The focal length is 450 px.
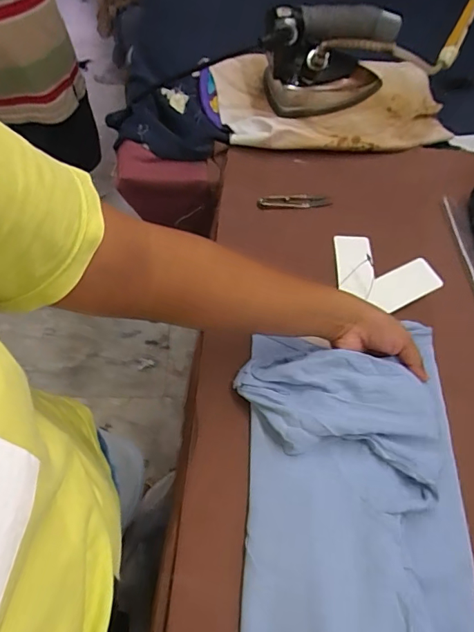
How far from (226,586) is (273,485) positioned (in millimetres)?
94

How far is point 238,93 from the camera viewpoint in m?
0.802

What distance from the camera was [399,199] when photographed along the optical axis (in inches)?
24.96

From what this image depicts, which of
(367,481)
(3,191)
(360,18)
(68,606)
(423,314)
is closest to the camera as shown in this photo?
(3,191)

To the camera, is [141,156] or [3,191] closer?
[3,191]

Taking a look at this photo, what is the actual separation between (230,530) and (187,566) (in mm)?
49

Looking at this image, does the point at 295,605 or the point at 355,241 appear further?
the point at 355,241

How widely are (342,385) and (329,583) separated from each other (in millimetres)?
174

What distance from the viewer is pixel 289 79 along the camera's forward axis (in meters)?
0.740

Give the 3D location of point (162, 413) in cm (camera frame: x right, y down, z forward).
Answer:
(-22.4, 29.4, 135.7)

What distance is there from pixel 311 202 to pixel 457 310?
0.240 meters

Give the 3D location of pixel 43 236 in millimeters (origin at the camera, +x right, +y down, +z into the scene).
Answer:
(-97, -40, 226)

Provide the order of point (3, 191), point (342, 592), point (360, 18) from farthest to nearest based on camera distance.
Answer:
point (360, 18) → point (342, 592) → point (3, 191)

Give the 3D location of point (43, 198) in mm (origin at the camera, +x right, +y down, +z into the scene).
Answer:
(-95, -58, 222)

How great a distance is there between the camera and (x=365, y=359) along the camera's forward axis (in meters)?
0.455

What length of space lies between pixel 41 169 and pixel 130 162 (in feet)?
1.566

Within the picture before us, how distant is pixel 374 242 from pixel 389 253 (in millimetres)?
26

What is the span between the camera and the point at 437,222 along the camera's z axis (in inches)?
23.69

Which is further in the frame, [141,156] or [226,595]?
[141,156]

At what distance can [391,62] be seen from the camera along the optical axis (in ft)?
3.005

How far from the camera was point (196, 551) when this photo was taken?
1.364ft

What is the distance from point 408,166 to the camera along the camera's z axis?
0.688 m

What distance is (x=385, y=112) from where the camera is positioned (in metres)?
0.802
